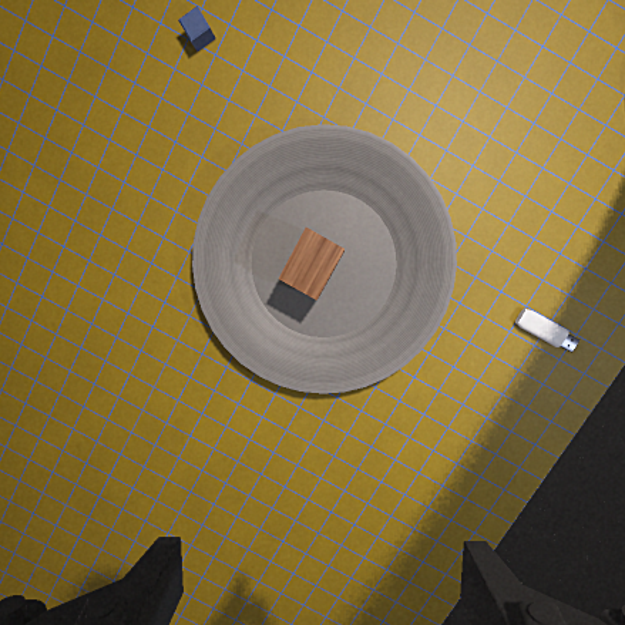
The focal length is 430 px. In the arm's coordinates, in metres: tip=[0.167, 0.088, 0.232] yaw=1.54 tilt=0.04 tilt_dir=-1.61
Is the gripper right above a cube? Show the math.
Cube: at (197, 29)
Going straight down, the gripper lands at: (335, 347)
Error right in the image ≈ -0.108 m
Error up in the image ≈ 0.245 m
Image right, in the arm's axes = (cos(yaw), sin(yaw)) = (cos(1.54), sin(1.54)) = (0.031, 1.000)
Image up, in the arm's axes = (-sin(yaw), cos(yaw)) = (-1.000, 0.031)
Move = error right · image right + error up · image up = -0.108 · (0.031, 1.000) + 0.245 · (-1.000, 0.031) = (-0.248, -0.100) m
Goal = tip + move = (0.167, 0.088) + (-0.248, -0.100) = (-0.081, -0.012) m
Distance to move = √((-0.248)² + (-0.100)²) = 0.267 m
Lined up (within 0.02 m)? 0.267 ≥ 0.02, so no
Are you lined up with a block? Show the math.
Block: at (312, 264)
Going straight down, the gripper lands at: (335, 347)
Error right in the image ≈ -0.017 m
Error up in the image ≈ 0.070 m
Image right, in the arm's axes = (cos(yaw), sin(yaw)) = (cos(1.54), sin(1.54)) = (0.031, 1.000)
Image up, in the arm's axes = (-sin(yaw), cos(yaw)) = (-1.000, 0.031)
Move = error right · image right + error up · image up = -0.017 · (0.031, 1.000) + 0.070 · (-1.000, 0.031) = (-0.071, -0.015) m
Goal = tip + move = (0.167, 0.088) + (-0.071, -0.015) = (0.096, 0.073) m
Distance to move = √((-0.071)² + (-0.015)²) = 0.073 m
Lined up (within 0.02 m)? 0.073 ≥ 0.02, so no
